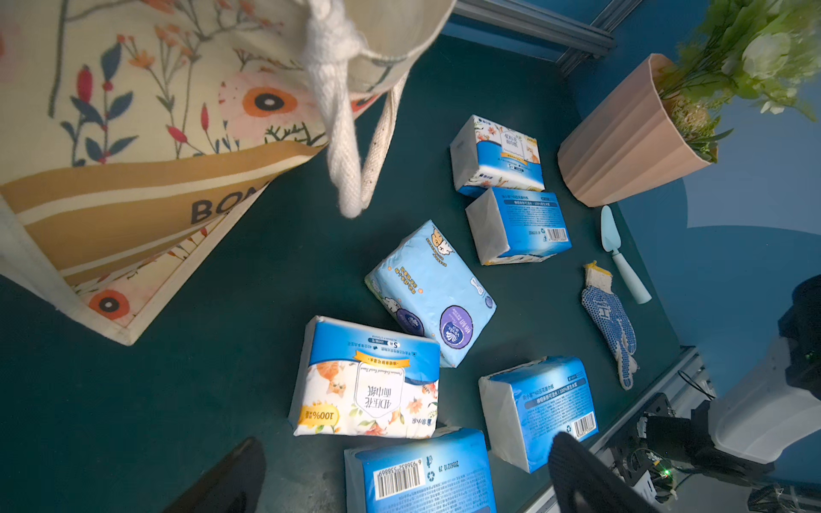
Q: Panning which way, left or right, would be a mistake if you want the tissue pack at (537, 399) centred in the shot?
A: left
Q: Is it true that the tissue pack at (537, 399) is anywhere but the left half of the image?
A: yes
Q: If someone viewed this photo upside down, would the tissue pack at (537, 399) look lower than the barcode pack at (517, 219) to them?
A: no
